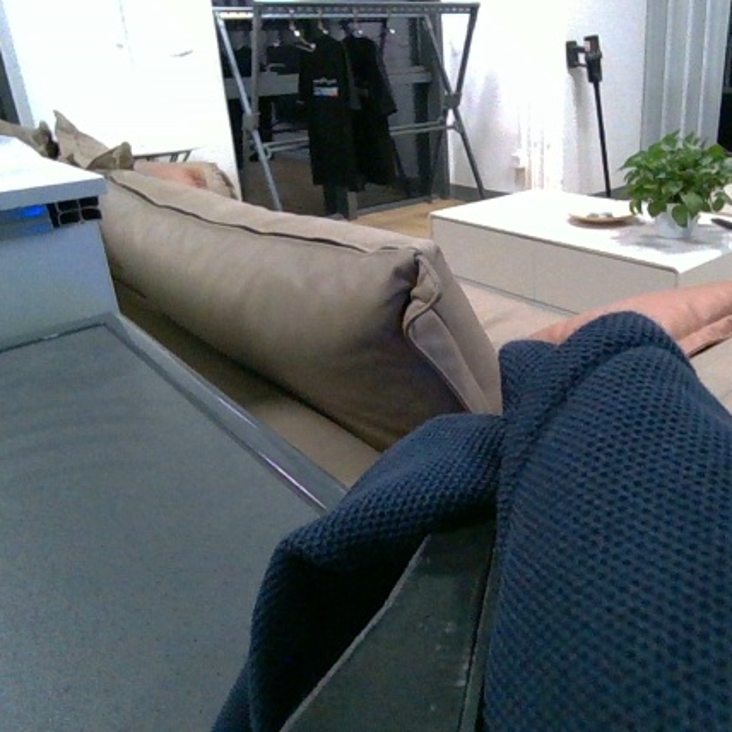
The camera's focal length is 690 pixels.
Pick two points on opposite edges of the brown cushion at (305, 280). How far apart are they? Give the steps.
True span ~ 18.4 cm
Edges: (281, 385), (320, 219)
Span in pixels = sqrt((320 - 281)**2 + (385 - 219)**2) = 171 px
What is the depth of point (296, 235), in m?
0.720
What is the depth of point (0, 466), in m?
0.394
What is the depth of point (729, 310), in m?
1.076
